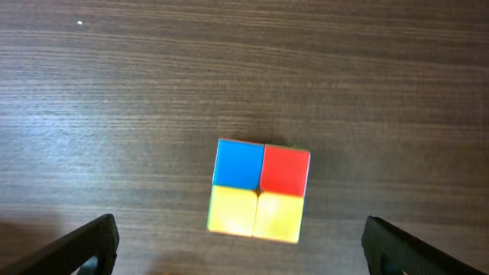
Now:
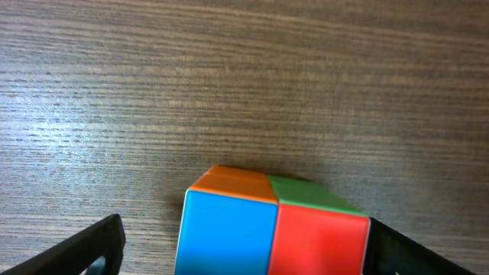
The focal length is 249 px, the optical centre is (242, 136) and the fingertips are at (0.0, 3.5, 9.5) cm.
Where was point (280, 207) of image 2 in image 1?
[265, 147]
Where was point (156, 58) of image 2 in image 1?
[191, 74]
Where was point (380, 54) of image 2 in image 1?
[330, 69]
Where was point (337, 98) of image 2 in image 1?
[304, 97]
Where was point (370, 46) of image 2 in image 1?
[324, 65]
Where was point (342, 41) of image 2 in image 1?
[306, 62]
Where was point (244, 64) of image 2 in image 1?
[245, 77]
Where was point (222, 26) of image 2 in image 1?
[232, 54]
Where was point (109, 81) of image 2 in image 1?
[162, 88]
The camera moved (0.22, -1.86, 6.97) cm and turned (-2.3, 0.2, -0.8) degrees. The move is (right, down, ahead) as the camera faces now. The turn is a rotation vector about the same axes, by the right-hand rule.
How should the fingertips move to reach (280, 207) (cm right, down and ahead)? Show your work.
Same point in image 1: (265, 147)
Lens distortion: small
Without the rotation = (265, 147) rotated by (2.3, -0.2, 0.8) degrees = (264, 137)
Disparity in y = 137 - 207 = -70 px
Pixels from centre = 137 - 136 = 1 px
Depth = (focal length * move down - pixels from centre * move ahead) / disparity = (249 * (-1.86) - 1 * 6.97) / (-70) = (-463.14 - 6.97) / (-70) = -470.11 / (-70) = 6.7 cm
Right of the camera = (x - centre x) * depth / focal length = (280 - 242) * 6.7 / 249 = 1.0 cm
Down from the camera = (y - centre y) * depth / focal length = (207 - 136) * 6.7 / 249 = 1.9 cm
Offset = (right, down, depth) - fingertips = (1.0, 1.9, 6.7) - (0.0, 3.5, 9.5) = (1.0, -1.6, -2.8) cm
Between the fingers? no
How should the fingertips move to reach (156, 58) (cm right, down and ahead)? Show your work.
Same point in image 1: (191, 74)
Lens distortion: small
Without the rotation = (191, 74) rotated by (2.3, -0.2, 0.8) degrees = (190, 62)
Disparity in x = 190 - 156 = 34 px
Pixels from centre = 190 - 242 = -52 px
Depth = (focal length * move right - pixels from centre * move ahead) / disparity = (249 * 0.22 - (-52) * 6.97) / 34 = (54.78 - (-362.44)) / 34 = 417.22 / 34 = 12.3 cm
Right of the camera = (x - centre x) * depth / focal length = (156 - 242) * 12.3 / 249 = -4.2 cm
Down from the camera = (y - centre y) * depth / focal length = (58 - 136) * 12.3 / 249 = -3.9 cm
Offset = (right, down, depth) - fingertips = (-4.2, -3.9, 12.3) - (0.0, 3.5, 9.5) = (-4.2, -7.4, 2.8) cm
Between the fingers? no
